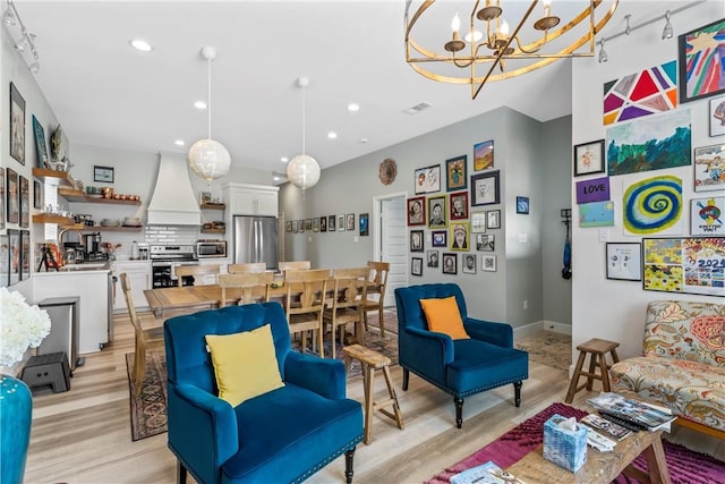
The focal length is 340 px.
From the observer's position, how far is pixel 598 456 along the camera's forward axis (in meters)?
1.40

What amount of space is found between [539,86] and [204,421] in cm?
435

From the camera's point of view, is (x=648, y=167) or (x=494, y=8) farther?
(x=648, y=167)

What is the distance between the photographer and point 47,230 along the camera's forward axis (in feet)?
13.1

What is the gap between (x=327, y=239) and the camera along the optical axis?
766 cm

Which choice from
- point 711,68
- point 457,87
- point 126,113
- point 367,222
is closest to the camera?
point 711,68

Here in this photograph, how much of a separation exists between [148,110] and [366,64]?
118 inches

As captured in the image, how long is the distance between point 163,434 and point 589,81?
4.43 m

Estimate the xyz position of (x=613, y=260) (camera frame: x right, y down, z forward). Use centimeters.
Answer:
(217, 16, 295)

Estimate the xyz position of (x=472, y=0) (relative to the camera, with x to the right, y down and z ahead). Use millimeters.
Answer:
(805, -1759, 2488)

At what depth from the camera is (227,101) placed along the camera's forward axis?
4.12 meters

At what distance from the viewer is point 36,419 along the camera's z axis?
243 centimetres

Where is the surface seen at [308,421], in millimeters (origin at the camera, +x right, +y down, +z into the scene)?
(-251, 834, 1591)

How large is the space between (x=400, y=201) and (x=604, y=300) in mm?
3892

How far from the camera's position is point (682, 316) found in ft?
8.06

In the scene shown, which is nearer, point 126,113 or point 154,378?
point 154,378

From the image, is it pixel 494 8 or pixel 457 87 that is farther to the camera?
pixel 457 87

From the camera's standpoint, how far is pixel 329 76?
3.56 meters

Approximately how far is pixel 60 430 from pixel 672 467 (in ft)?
12.6

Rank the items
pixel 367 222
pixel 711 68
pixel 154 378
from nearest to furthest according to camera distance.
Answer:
pixel 711 68
pixel 154 378
pixel 367 222

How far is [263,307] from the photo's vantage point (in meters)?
2.15

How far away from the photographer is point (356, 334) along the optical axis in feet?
13.2

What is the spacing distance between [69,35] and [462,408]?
14.2ft
